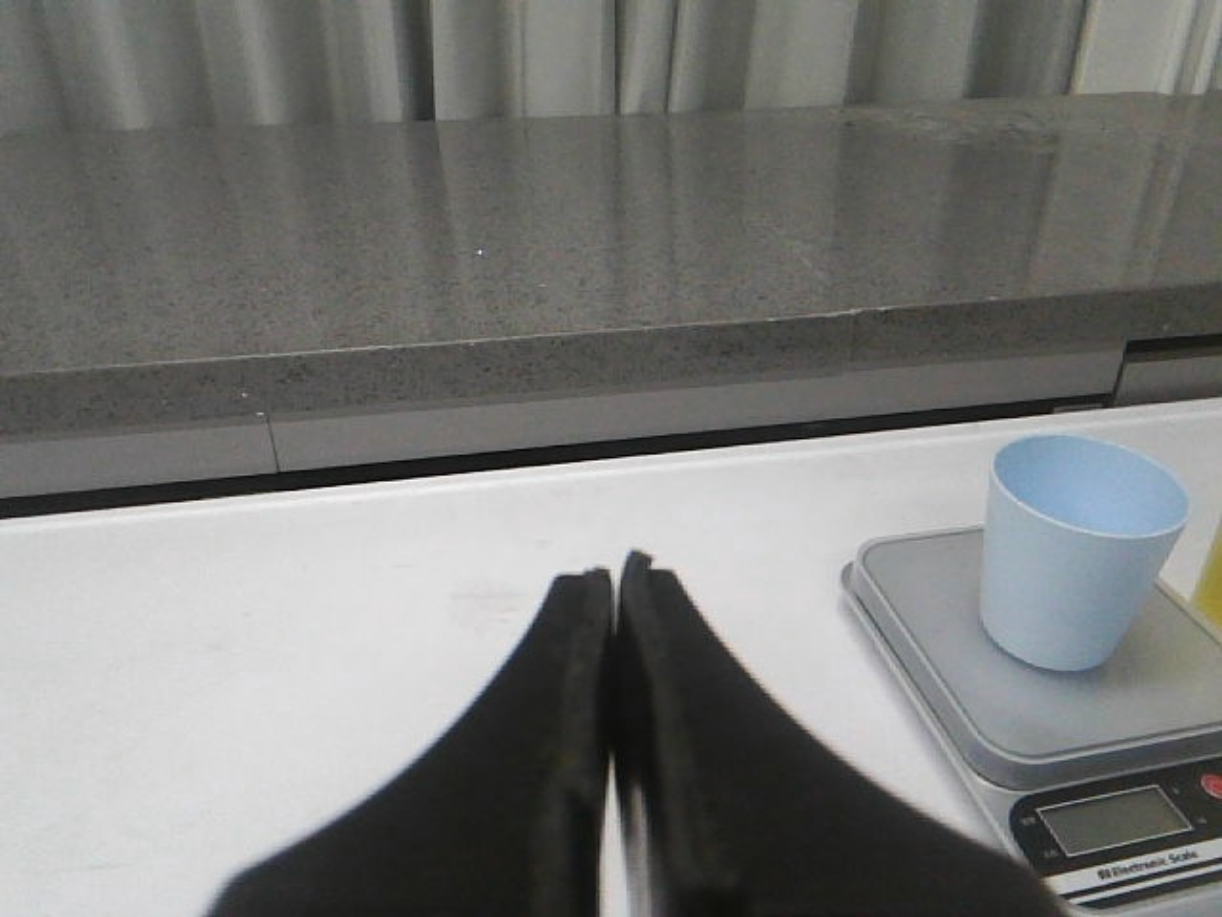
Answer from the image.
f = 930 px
> Give me a length estimate for the cup at (1072, 581).
A) 0.101 m B) 0.784 m C) 0.396 m D) 0.200 m
A
> What's the camera depth reading for the scale at (1093, 768)?
A) 0.374 m B) 0.770 m
A
